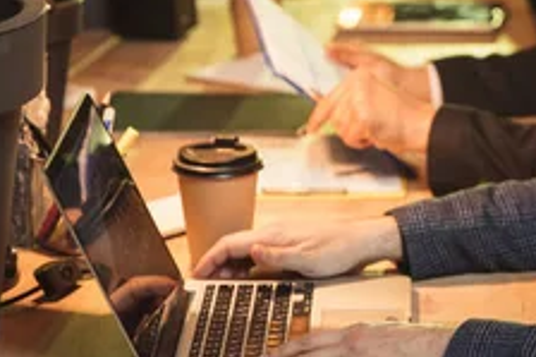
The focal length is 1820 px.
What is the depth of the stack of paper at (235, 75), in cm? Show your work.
Edge pixels: (188, 78), (290, 85)
Physical size ≈ 16.1 cm
Size in the image = √((290 − 188)² + (85 − 78)²) = 102 px
Distance = focal length × physical size ÷ size in the image = 1820 × 16.1 ÷ 102 = 287.3 cm
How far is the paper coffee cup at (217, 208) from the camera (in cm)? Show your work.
Edge pixels: (194, 142), (194, 266)
Physical size ≈ 13.4 cm
Size in the image = 266 − 142 = 124 px
Distance = focal length × physical size ÷ size in the image = 1820 × 13.4 ÷ 124 = 196.7 cm
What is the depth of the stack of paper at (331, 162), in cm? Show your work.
Edge pixels: (259, 175), (406, 178)
Physical size ≈ 19.1 cm
Size in the image = √((406 − 259)² + (178 − 175)²) = 147 px
Distance = focal length × physical size ÷ size in the image = 1820 × 19.1 ÷ 147 = 236.5 cm
